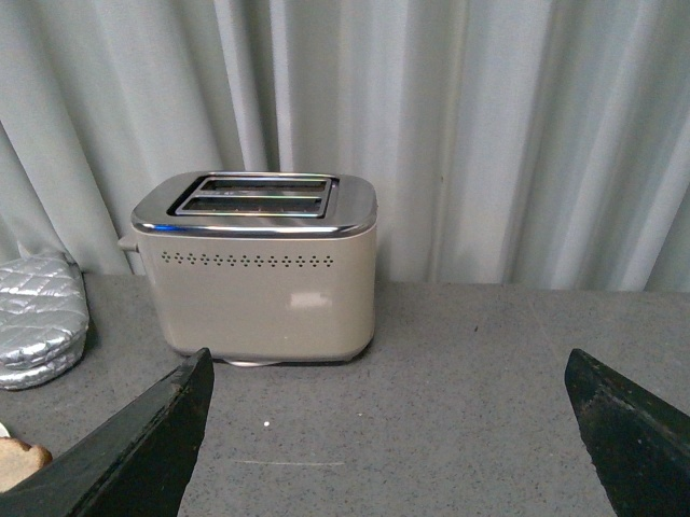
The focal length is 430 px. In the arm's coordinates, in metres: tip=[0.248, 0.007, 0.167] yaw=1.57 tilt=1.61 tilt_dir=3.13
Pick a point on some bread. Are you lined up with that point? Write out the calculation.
Bread: at (19, 458)
Spot straight below the gripper: below the picture
Offset right in the picture ≈ -0.302 m
Offset up in the picture ≈ 0.174 m
Picture right, in the arm's axes = (cos(yaw), sin(yaw)) = (cos(1.57), sin(1.57)) = (0.001, 1.000)
Picture up, in the arm's axes = (-sin(yaw), cos(yaw)) = (-1.000, 0.001)
Move = offset right × picture right + offset up × picture up = -0.302 × (0.001, 1.000) + 0.174 × (-1.000, 0.001) = (-0.174, -0.302) m
Goal = tip + move = (0.248, 0.007) + (-0.174, -0.302) = (0.074, -0.295) m
Distance to move = √((-0.174)² + (-0.302)²) = 0.349 m
Lined up (within 0.02 m)? 0.349 ≥ 0.02, so no
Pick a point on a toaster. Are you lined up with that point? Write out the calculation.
Toaster: at (260, 259)
Spot straight below the gripper: below the picture
Offset right in the picture ≈ -0.093 m
Offset up in the picture ≈ 0.291 m
Picture right, in the arm's axes = (cos(yaw), sin(yaw)) = (cos(1.57), sin(1.57)) = (0.001, 1.000)
Picture up, in the arm's axes = (-sin(yaw), cos(yaw)) = (-1.000, 0.001)
Move = offset right × picture right + offset up × picture up = -0.093 × (0.001, 1.000) + 0.291 × (-1.000, 0.001) = (-0.291, -0.093) m
Goal = tip + move = (0.248, 0.007) + (-0.291, -0.093) = (-0.043, -0.086) m
Distance to move = √((-0.291)² + (-0.093)²) = 0.305 m
Lined up (within 0.02 m)? 0.305 ≥ 0.02, so no
